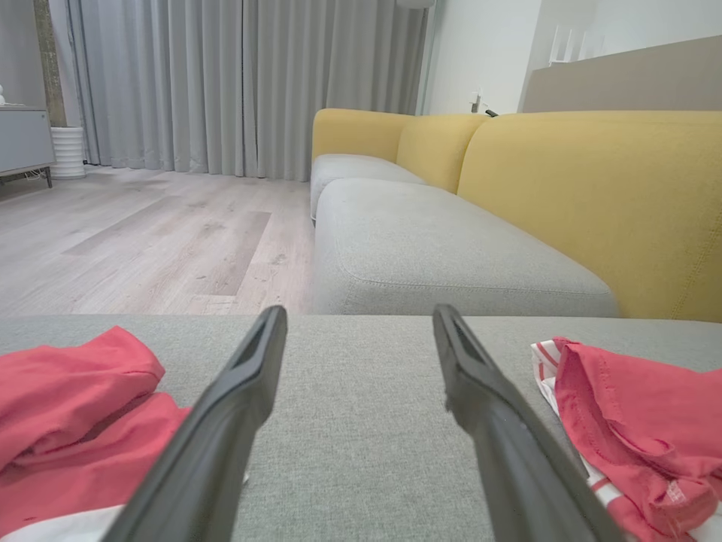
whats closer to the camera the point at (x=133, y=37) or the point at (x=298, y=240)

The point at (x=298, y=240)

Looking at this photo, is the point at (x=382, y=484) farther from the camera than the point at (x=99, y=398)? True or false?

True

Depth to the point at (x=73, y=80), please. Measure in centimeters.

298.3 centimetres

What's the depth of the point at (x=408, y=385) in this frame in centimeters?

28.8 centimetres

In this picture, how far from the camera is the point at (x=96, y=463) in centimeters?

16.0 centimetres

